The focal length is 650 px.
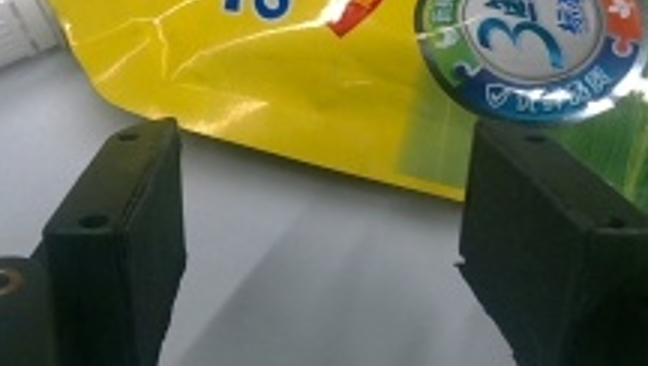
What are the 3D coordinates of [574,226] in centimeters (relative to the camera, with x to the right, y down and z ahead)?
(2.8, 0.5, 7.6)

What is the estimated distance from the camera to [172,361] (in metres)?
0.112

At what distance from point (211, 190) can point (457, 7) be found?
0.195 feet

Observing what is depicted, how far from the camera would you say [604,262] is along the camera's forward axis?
75 millimetres

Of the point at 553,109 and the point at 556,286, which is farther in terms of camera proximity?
the point at 553,109

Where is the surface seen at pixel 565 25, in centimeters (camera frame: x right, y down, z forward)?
(4.5, -2.9, 12.5)

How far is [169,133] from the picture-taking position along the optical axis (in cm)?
9.3

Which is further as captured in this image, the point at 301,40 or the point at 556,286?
the point at 301,40

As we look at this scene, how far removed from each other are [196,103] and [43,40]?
0.040m

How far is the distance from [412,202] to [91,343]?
0.073 meters

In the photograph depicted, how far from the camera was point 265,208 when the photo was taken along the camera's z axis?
0.127m

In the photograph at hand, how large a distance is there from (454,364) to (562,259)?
0.138 ft

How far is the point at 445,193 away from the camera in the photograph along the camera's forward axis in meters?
0.122

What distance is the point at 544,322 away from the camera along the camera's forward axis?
0.269 ft

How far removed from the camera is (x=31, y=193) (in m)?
0.127

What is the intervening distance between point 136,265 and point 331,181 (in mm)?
62

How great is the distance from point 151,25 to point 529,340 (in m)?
0.094

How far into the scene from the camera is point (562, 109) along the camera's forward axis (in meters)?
0.122

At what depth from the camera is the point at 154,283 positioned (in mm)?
80

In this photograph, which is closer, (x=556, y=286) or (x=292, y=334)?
(x=556, y=286)

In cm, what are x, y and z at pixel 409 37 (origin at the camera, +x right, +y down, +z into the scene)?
(1.6, -2.7, 12.5)
